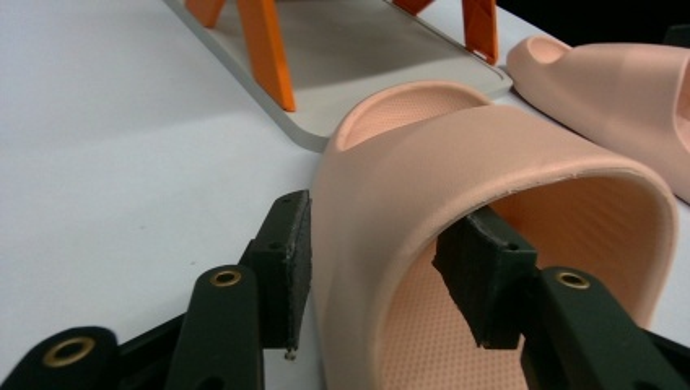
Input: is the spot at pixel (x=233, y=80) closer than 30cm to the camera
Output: yep
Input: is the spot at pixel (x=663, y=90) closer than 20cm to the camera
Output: nope
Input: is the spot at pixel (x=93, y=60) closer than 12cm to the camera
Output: nope
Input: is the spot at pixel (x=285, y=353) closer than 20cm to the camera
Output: yep
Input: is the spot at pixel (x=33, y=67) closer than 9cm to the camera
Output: nope
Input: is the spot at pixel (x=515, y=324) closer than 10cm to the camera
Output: yep
